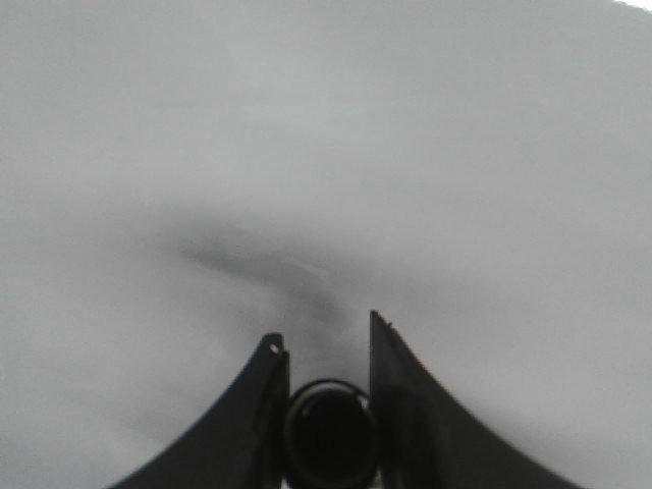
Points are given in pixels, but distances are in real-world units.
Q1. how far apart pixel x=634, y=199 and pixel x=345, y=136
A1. About 10.5 cm, straight-line.

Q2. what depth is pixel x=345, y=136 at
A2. Roughly 18.9 cm from the viewpoint.

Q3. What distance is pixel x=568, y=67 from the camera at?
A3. It's about 18.7 cm away.

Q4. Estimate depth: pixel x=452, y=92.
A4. Estimated at 18.9 cm.

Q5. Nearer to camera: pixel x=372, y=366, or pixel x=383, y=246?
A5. Going with pixel x=372, y=366.

